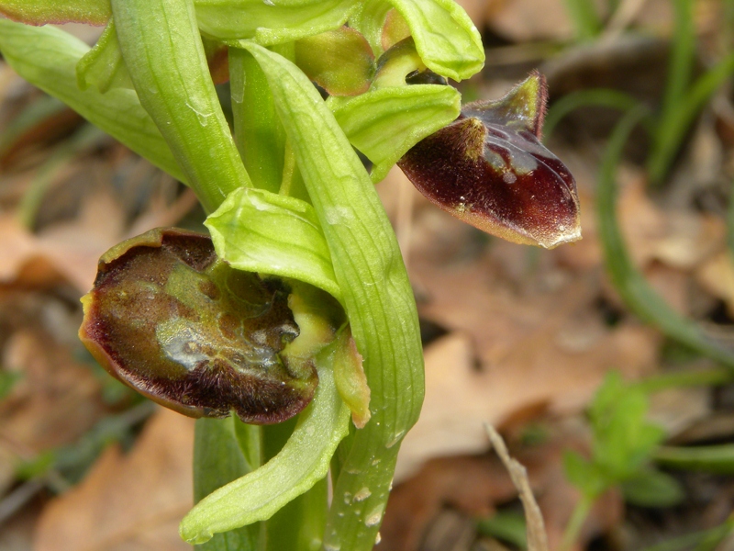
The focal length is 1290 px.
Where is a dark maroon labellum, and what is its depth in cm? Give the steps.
Position in the image: (194, 330)
Endpoints: (97, 273), (310, 399)
Apparent span = √((310 - 97)² + (399 - 273)²) = 247 px
Real span ≈ 1.3 cm
Depth = focal length × real span / apparent span = 1290 × 1.3 / 247 = 6.8 cm
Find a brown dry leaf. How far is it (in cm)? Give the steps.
Position in the image: (513, 385)
Endpoints: (403, 442), (656, 335)
Apparent span = √((656 - 403)² + (442 - 335)²) = 275 px
Real span ≈ 2.8 cm
Depth = focal length × real span / apparent span = 1290 × 2.8 / 275 = 13.1 cm
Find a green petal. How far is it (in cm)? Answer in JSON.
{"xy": [395, 120], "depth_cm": 6.5}
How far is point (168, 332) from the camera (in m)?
0.064
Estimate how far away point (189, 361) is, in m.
0.064
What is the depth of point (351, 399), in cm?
6.6
